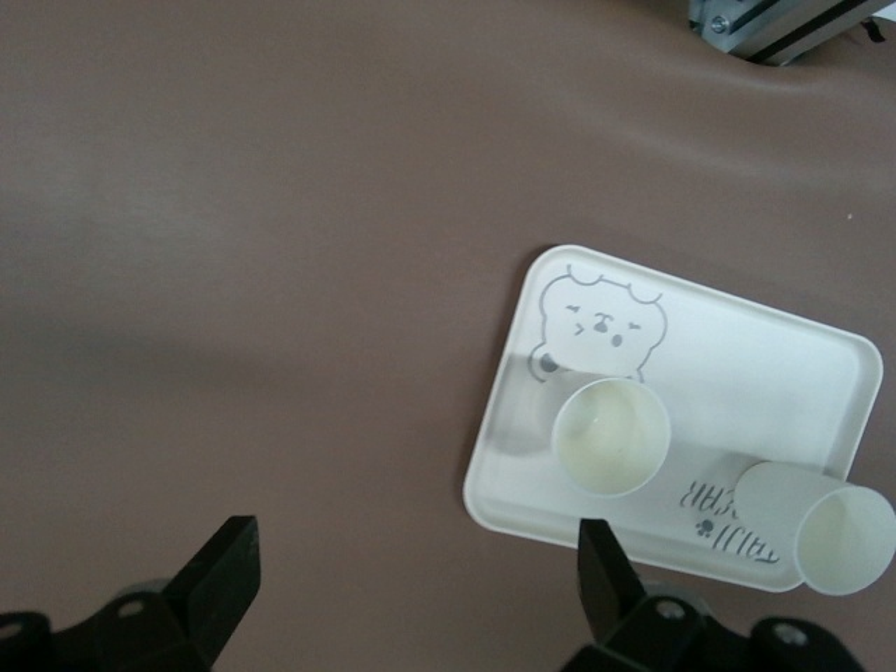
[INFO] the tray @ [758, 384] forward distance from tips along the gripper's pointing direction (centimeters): 27.0
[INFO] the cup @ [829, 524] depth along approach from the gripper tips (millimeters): 224
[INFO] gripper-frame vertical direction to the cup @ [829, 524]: down
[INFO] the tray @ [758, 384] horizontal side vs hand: right
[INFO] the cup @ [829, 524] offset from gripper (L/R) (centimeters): 28.7 to the right
